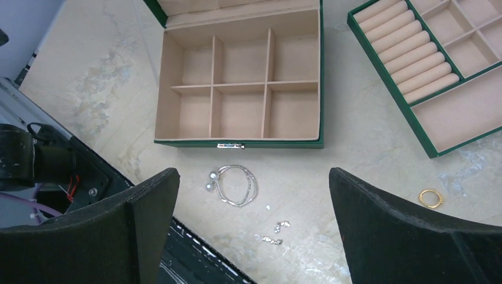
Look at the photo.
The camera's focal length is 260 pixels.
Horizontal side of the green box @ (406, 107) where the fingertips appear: left
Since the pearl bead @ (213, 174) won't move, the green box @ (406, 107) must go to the left in the image to meet it.
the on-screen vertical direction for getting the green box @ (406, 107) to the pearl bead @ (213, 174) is down
